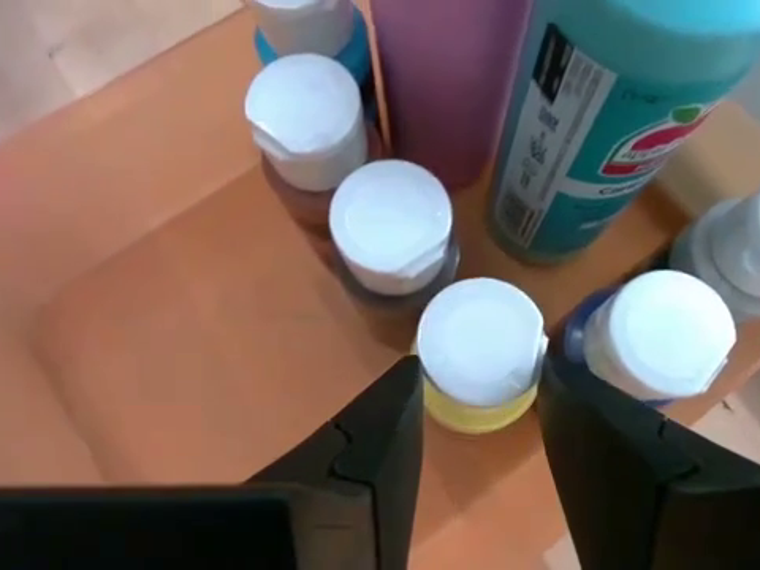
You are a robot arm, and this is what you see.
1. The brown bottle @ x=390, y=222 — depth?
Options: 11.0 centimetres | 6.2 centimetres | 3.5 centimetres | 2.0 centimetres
11.0 centimetres
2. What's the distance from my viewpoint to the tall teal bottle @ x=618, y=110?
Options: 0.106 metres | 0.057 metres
0.106 metres
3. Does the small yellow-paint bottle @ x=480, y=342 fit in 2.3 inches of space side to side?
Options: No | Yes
Yes
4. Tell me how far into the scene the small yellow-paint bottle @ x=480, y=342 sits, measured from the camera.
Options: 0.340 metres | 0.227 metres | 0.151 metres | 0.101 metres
0.101 metres
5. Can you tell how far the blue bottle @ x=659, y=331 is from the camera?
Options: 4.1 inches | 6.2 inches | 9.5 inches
4.1 inches
